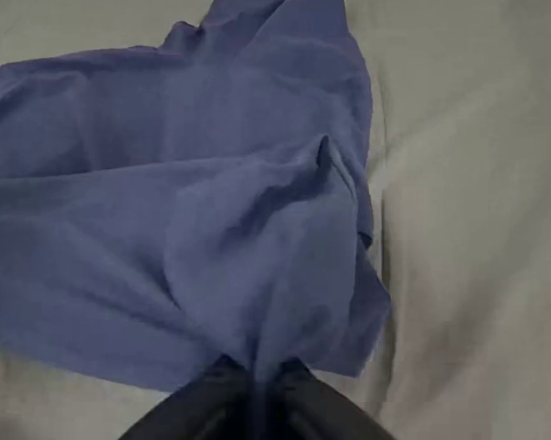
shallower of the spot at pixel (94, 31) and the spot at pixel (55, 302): The spot at pixel (55, 302).
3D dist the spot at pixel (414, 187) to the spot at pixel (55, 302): 23cm.
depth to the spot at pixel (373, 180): 23cm.
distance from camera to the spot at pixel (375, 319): 18cm.
